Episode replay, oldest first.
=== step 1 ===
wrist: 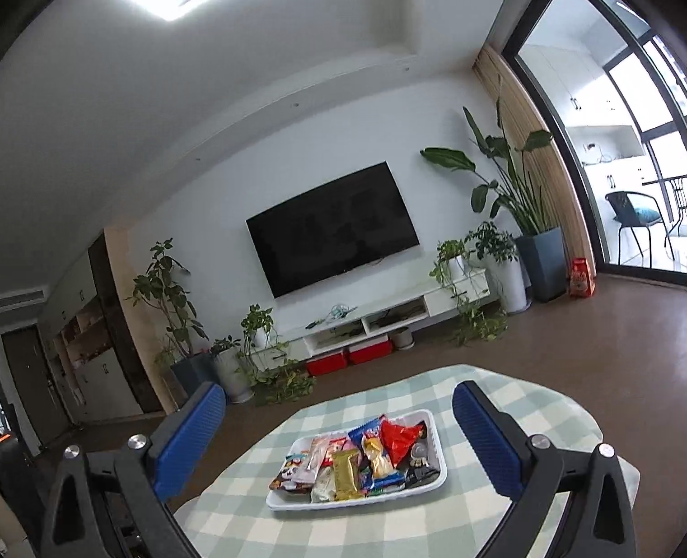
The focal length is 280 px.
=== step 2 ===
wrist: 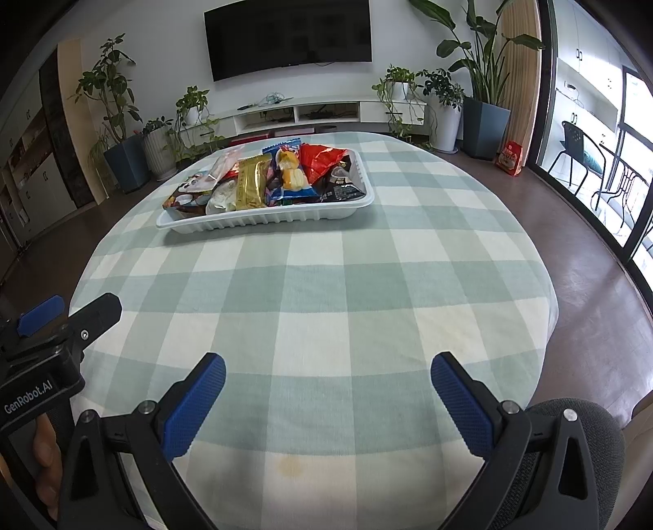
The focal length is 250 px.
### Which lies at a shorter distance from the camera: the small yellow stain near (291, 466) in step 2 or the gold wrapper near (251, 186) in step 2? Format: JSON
{"answer": "small yellow stain"}

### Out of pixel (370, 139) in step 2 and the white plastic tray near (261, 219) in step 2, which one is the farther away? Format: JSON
{"answer": "pixel (370, 139) in step 2"}

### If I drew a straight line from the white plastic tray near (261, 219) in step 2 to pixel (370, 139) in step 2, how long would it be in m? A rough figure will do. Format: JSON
{"answer_m": 0.4}

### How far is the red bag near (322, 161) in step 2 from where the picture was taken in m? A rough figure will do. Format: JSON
{"answer_m": 0.3}

